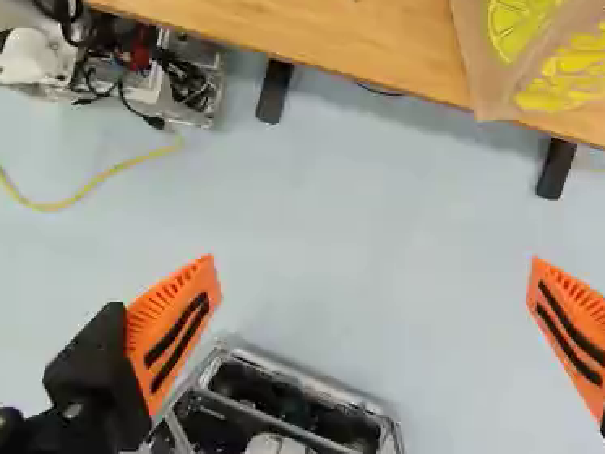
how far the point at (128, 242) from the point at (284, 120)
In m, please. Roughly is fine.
0.57 meters
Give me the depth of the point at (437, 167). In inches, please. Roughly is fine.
44 inches
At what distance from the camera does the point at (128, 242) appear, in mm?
1227 millimeters
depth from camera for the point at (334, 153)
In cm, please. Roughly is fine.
114 centimeters
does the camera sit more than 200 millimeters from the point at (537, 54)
Yes
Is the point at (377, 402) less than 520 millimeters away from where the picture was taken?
No
